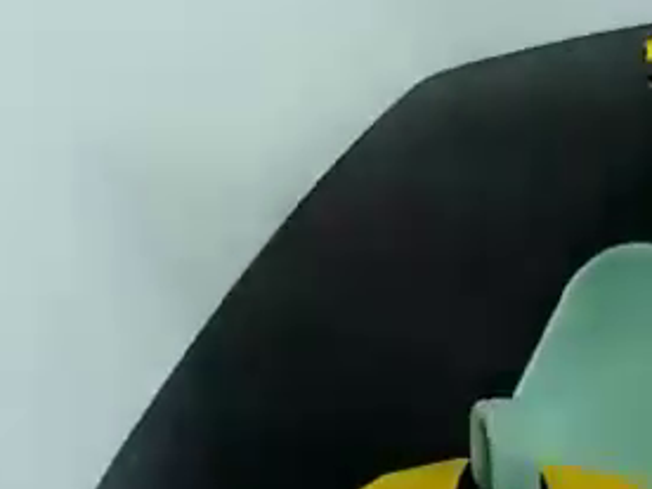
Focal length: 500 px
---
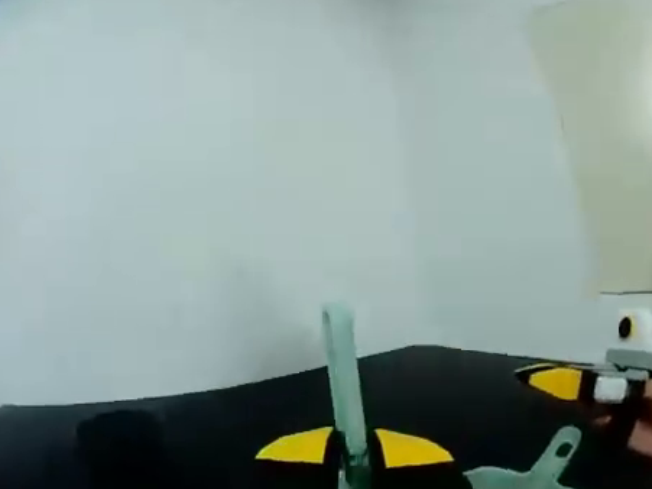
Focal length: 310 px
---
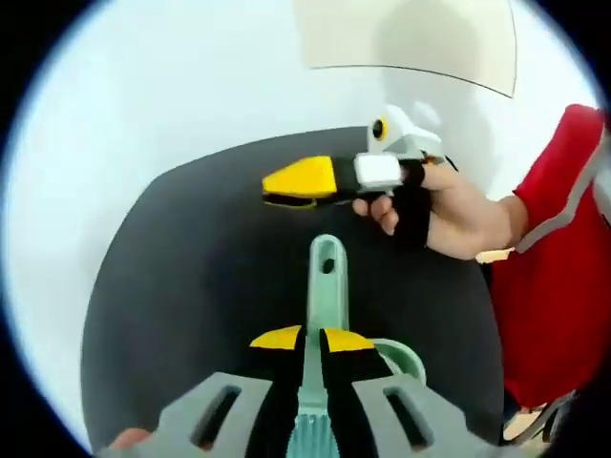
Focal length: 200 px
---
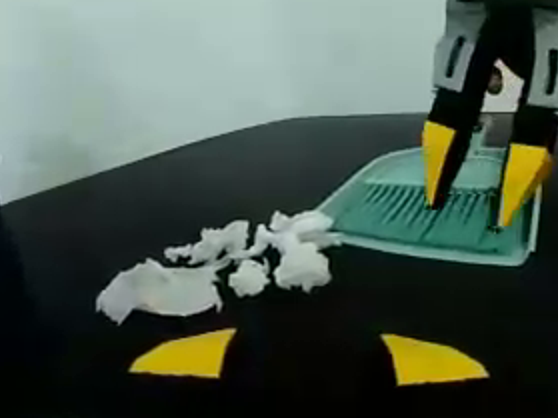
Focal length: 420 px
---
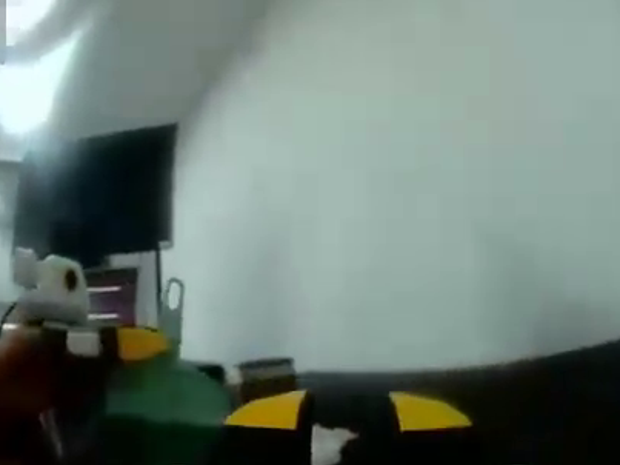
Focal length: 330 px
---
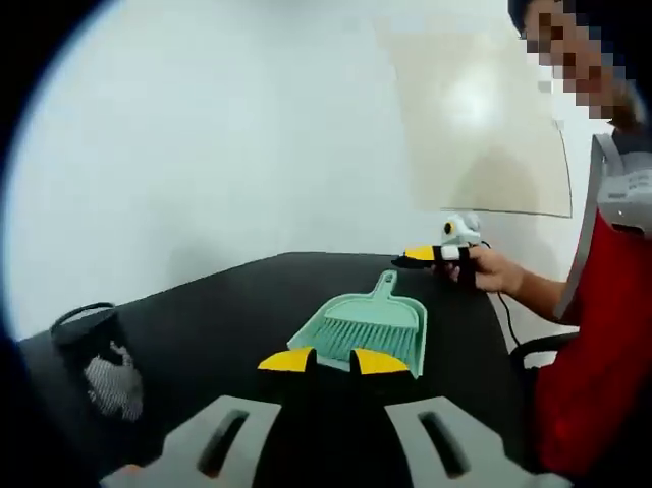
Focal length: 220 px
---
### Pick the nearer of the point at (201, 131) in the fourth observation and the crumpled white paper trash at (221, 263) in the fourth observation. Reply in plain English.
The crumpled white paper trash at (221, 263) in the fourth observation is the nearer one.

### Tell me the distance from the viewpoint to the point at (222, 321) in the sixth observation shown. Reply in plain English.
Its depth is about 29.4 cm.

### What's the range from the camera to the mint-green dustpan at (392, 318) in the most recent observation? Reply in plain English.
Roughly 25.2 cm from the viewpoint.

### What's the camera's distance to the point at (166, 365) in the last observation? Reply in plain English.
It's 16.9 cm away.

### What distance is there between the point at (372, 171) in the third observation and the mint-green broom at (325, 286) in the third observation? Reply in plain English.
About 9.3 cm.

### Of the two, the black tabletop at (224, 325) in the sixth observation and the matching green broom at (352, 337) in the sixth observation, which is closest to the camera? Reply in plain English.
The matching green broom is in front.

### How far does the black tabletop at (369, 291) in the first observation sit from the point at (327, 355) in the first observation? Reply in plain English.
That's roughly 6.7 cm.

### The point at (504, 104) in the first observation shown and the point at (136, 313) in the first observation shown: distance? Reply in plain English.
They're about 49.9 cm apart.

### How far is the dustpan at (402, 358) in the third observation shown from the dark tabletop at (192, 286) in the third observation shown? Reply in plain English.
Close to 23.8 cm.

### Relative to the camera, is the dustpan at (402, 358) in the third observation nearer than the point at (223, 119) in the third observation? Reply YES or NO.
YES

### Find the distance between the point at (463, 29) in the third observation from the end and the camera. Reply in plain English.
Its depth is about 22.0 cm.

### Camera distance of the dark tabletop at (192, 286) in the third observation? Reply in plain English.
Roughly 21.5 cm from the viewpoint.

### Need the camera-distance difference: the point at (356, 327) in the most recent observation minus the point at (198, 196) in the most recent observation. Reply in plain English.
Just about -29.9 cm.

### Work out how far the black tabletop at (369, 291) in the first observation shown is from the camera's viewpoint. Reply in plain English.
Its depth is about 42.3 cm.

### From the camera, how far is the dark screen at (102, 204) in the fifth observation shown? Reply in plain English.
The dark screen at (102, 204) in the fifth observation shown sits about 82.1 cm away.

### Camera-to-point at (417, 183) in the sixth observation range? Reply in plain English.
I'd estimate 64.2 cm.

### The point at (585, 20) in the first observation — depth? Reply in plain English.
I'd estimate 55.8 cm.

